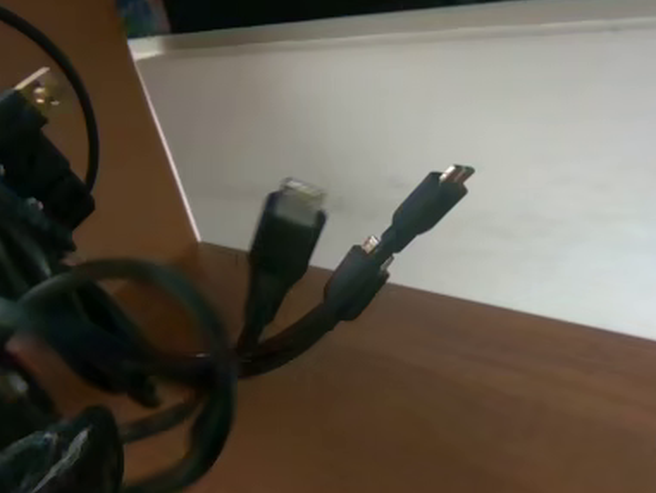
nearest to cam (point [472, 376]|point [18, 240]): point [18, 240]
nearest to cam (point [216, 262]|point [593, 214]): point [593, 214]
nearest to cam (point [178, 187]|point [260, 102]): point [260, 102]
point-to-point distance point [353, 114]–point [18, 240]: 60.2 cm
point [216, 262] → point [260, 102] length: 33.8 cm
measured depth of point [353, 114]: 76.6 cm
